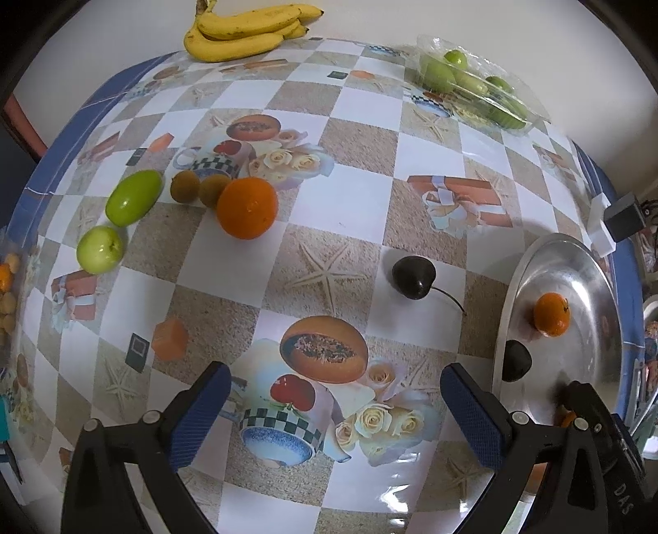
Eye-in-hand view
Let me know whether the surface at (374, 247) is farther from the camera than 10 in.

no

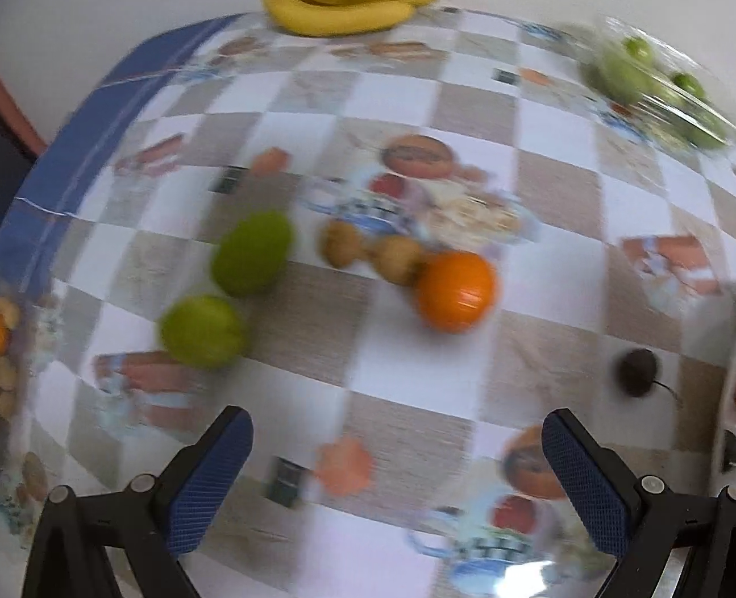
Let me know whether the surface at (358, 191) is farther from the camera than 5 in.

yes

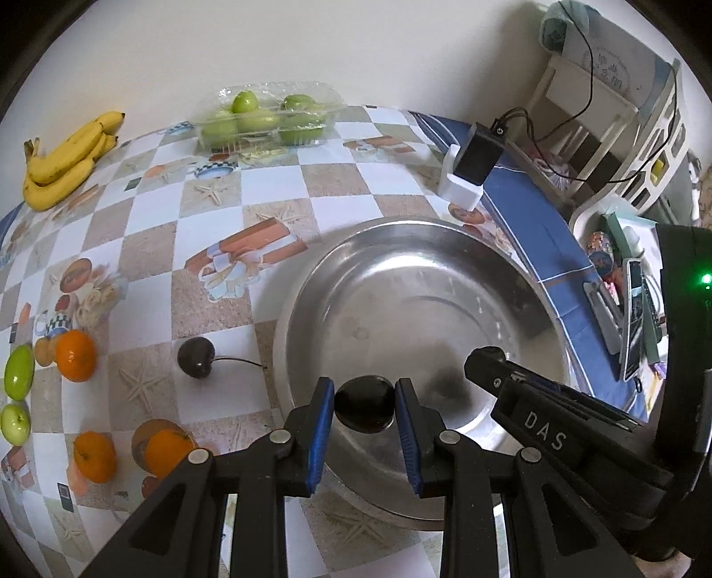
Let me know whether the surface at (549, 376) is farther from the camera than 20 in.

no

